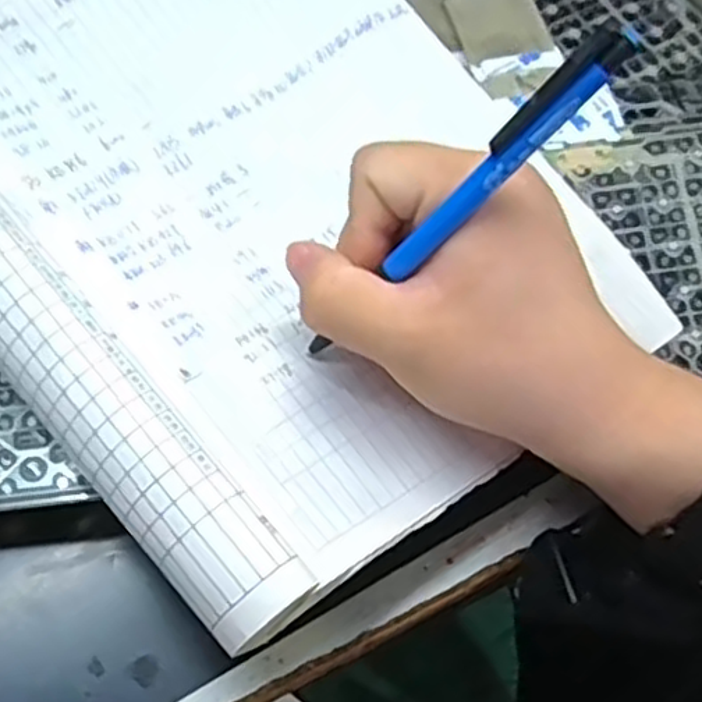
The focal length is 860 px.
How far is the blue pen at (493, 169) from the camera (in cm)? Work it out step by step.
Edge pixels: (380, 276), (626, 32)
True size across the view ~ 10.4 cm
Apparent size = sqrt((626 - 380)**2 + (276 - 32)**2) = 346 px
Distance from the camera = focal length * true size / apparent size = 860 * 10.4 / 346 = 25.8 cm
